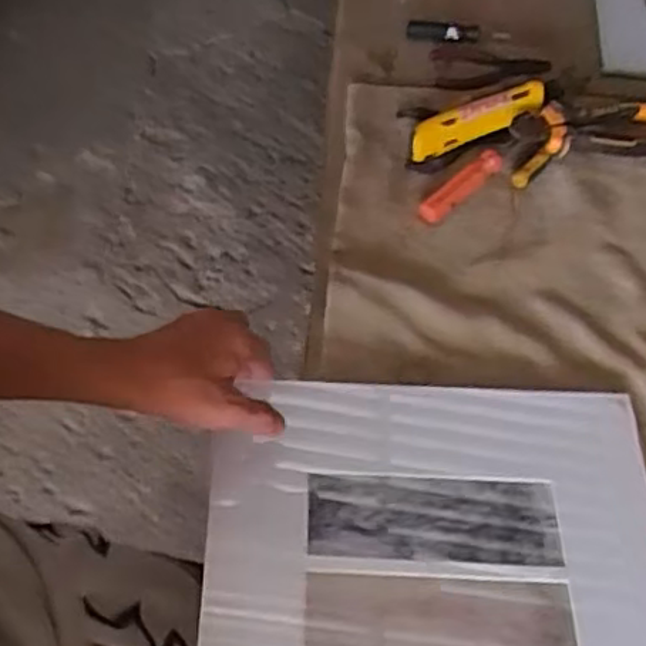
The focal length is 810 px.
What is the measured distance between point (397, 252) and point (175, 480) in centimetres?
87.8

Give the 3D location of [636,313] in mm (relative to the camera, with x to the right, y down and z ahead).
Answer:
(244, -11, 655)

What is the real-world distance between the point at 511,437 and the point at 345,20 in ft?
1.478

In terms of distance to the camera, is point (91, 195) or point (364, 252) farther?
point (91, 195)

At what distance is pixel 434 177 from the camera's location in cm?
71.5

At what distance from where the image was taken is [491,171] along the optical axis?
0.706 m

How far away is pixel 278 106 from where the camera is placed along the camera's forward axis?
5.961ft

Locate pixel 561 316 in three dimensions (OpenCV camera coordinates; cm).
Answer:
(18.4, -0.8, 64.9)

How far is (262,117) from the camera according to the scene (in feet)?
5.953

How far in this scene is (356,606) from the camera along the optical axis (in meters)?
0.533

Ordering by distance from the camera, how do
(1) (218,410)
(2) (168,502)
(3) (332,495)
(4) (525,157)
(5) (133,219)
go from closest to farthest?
(1) (218,410)
(3) (332,495)
(4) (525,157)
(2) (168,502)
(5) (133,219)

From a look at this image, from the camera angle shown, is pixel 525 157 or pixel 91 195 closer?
pixel 525 157

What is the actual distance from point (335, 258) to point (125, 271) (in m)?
1.031

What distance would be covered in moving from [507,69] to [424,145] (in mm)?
140

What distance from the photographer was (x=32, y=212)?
1.676 m

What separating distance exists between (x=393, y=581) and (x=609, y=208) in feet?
1.197

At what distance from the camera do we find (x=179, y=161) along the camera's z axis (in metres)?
1.743

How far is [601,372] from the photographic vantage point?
0.624m

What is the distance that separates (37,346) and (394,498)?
0.260 metres

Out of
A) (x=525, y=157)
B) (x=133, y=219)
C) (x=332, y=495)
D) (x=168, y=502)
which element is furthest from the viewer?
(x=133, y=219)

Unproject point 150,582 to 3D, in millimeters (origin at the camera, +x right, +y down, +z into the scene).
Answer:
(-126, 183, 604)

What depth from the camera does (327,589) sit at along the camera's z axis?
0.535 metres

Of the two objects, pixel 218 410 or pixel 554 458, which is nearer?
pixel 218 410
